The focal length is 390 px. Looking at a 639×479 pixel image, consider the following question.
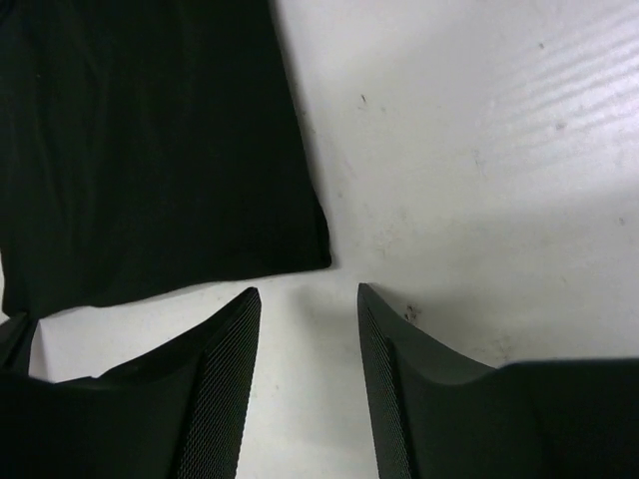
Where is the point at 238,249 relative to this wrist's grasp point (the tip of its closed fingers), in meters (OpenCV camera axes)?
(-0.035, -0.016, 0.039)

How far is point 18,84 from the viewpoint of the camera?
1.072 ft

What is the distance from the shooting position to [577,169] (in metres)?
0.104

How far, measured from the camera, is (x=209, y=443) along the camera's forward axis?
0.284 feet

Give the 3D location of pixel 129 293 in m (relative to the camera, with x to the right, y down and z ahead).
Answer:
(-0.129, 0.034, 0.262)

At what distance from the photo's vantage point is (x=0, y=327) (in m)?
0.386

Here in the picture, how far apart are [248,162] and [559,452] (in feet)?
0.532

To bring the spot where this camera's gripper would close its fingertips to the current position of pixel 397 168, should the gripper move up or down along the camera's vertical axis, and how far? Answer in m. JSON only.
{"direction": "up", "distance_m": 0.045}

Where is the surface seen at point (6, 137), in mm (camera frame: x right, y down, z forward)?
(-303, -102, 373)

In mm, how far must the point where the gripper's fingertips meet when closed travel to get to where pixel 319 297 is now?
17

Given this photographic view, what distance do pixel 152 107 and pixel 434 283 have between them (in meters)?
0.178

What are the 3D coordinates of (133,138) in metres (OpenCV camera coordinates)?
(-0.112, -0.062, 0.232)

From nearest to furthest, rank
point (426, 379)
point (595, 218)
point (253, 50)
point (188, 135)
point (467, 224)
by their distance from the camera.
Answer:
1. point (426, 379)
2. point (595, 218)
3. point (467, 224)
4. point (253, 50)
5. point (188, 135)

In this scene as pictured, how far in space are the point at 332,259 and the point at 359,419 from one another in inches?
2.65

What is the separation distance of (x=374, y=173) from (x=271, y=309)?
3.28 inches

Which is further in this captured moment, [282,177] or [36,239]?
[36,239]

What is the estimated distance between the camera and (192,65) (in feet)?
0.620

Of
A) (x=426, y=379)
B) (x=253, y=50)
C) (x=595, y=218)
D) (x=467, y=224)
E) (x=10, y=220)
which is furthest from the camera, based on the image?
(x=10, y=220)

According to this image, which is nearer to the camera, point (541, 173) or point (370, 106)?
point (541, 173)

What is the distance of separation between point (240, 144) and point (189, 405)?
127 mm

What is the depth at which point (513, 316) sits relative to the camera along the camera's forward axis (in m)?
0.119

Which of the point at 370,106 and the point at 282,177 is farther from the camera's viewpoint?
the point at 282,177

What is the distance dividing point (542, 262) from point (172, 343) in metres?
0.103

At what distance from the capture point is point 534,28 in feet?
0.346

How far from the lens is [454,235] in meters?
0.127

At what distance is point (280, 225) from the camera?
170 millimetres

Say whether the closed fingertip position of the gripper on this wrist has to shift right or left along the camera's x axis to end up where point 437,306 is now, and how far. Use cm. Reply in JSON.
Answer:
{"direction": "right", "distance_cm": 4.5}
